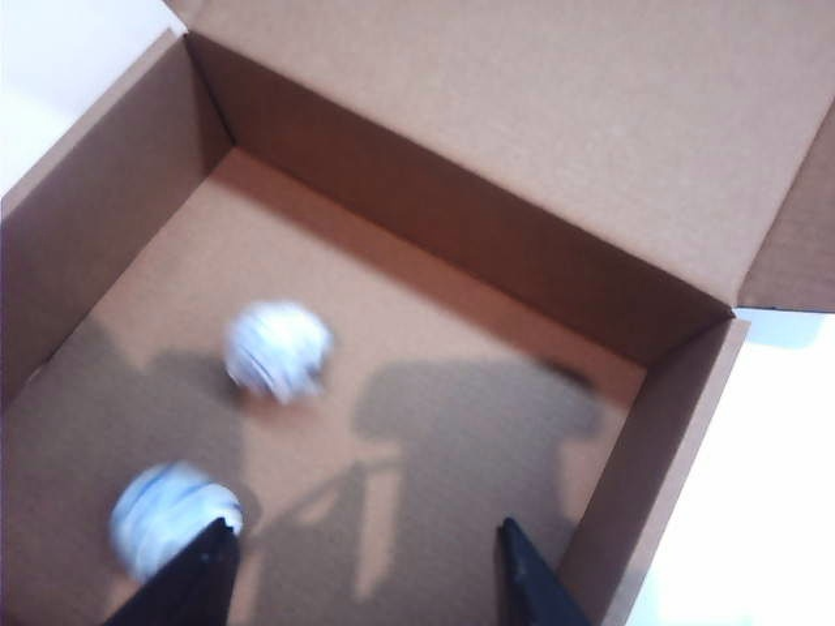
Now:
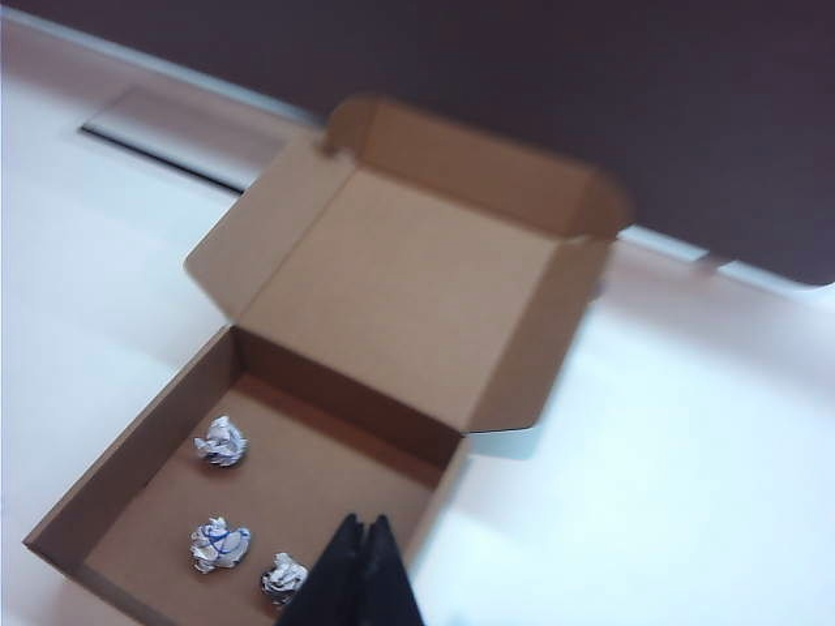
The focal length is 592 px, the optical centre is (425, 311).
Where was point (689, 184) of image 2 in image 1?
out of view
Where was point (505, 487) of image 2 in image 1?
[760, 407]
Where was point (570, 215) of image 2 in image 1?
out of view
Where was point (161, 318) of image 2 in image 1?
[78, 37]
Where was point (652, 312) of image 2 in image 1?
out of view
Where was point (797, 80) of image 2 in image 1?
out of view
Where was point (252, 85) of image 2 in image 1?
out of view
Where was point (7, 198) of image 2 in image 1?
out of view
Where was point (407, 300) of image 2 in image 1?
out of view
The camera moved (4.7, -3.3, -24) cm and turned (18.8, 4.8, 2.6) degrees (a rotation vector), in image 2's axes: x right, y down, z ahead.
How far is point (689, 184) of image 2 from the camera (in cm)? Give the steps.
Match in image 1: out of view, so can't triangulate
Depth ≈ 52.4 cm
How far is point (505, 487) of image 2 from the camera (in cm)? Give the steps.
Match in image 1: (760, 407)
Lens distortion: small
With the camera's turn undone = (760, 407) rotated by (-18.8, -4.8, -2.6) degrees = (738, 600)
Shift in x = 738 - 505 = 233 px
Pixels from centre = 738 - 425 = 313 px
Depth = (focal length · move right - pixels from centre · move ahead) / shift = (592 · 4.7 - 313 · (-24)) / 233 = (2782.4 - (-7512)) / 233 = 10294.4 / 233 = 44.2 cm
